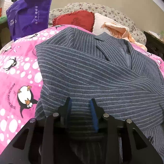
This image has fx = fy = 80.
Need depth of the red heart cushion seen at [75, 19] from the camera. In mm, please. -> Looks like 568 mm.
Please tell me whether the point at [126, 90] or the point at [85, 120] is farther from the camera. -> The more distant is the point at [126, 90].
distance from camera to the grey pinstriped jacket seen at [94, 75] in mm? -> The grey pinstriped jacket seen at [94, 75] sits about 145 mm away.
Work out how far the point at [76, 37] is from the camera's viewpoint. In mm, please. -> It's about 196 mm away.
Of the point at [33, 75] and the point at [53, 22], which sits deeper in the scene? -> It would be the point at [53, 22].
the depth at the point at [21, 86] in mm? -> Its depth is about 115 mm.
